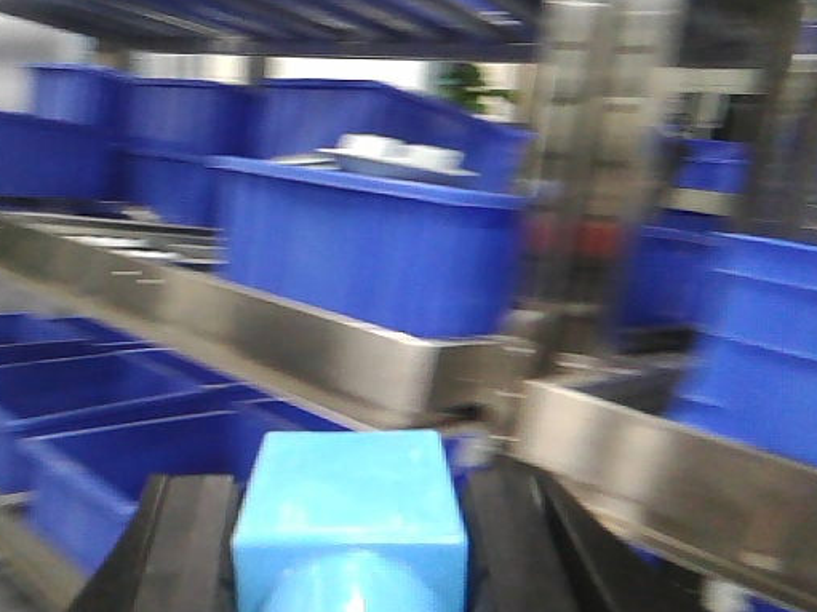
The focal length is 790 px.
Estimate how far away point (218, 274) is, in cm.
100.4
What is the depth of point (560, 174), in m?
0.72
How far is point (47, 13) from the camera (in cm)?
201.6
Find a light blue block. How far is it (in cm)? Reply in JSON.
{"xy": [350, 512], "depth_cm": 10.4}
